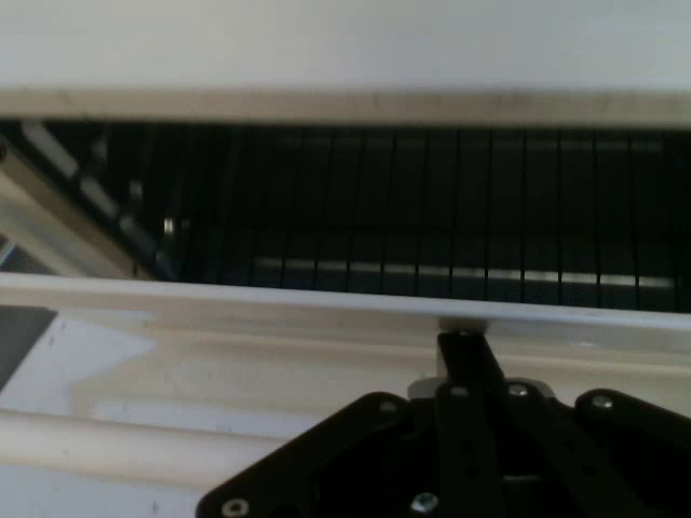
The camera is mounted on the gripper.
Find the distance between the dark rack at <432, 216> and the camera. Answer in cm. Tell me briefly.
Approximately 49.7cm.

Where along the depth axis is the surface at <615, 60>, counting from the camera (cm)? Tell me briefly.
Around 17.7cm.

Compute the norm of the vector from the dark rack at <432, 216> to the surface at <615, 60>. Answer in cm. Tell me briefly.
About 32.1cm, straight-line.

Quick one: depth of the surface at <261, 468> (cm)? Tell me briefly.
The depth is 11.4cm.

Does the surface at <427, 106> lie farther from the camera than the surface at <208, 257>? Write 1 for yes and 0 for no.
0

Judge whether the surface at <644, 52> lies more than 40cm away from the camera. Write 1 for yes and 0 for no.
0

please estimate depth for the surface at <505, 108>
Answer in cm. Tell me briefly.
The camera is 18.5cm from the surface at <505, 108>.

